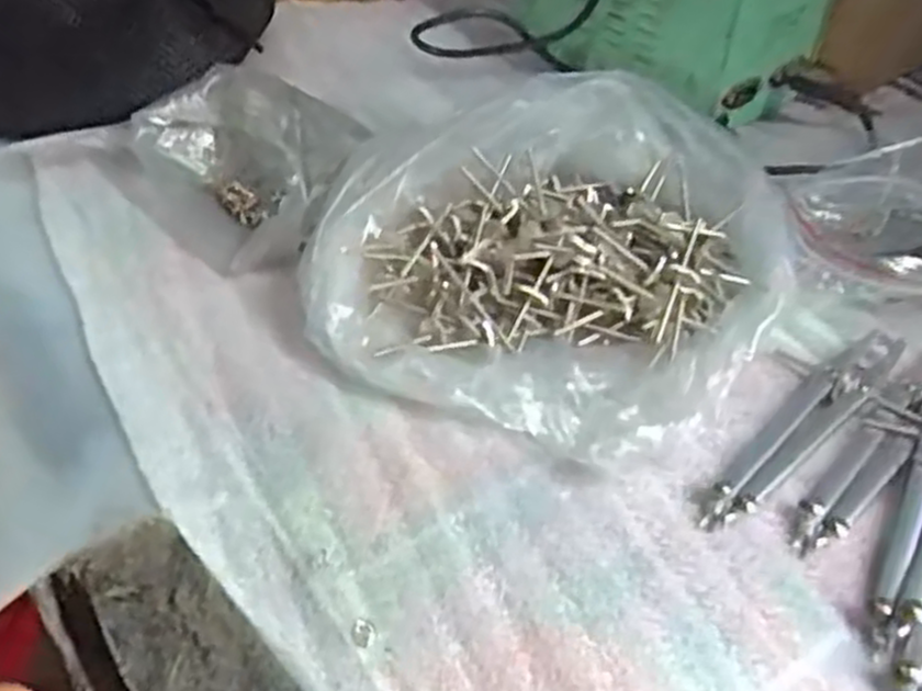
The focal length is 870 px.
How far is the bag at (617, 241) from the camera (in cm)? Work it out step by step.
Endpoints: (297, 271), (793, 271)
Actual size: about 21.2 cm
Size in the image = 793 - 297 = 496 px
Distance from the camera = focal length * actual size / size in the image = 870 * 21.2 / 496 = 37.2 cm
